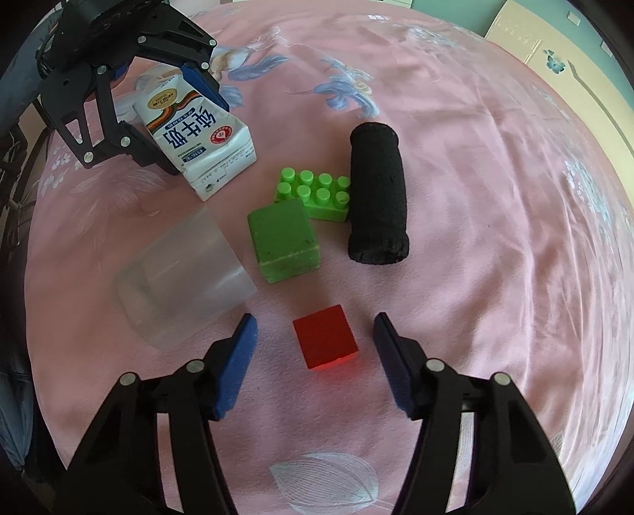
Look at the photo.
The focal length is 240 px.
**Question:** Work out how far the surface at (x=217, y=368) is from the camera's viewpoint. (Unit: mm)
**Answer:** Somewhere near 76 mm.

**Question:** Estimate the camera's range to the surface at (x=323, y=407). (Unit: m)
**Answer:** I'd estimate 0.105 m.

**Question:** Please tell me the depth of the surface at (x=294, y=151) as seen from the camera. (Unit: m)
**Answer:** The surface at (x=294, y=151) sits about 0.160 m away.

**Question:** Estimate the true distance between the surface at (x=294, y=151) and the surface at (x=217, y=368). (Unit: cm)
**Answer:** Close to 14.4 cm.

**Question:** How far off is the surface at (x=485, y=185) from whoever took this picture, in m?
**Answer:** 0.167 m.

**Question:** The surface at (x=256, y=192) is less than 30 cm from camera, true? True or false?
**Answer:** true

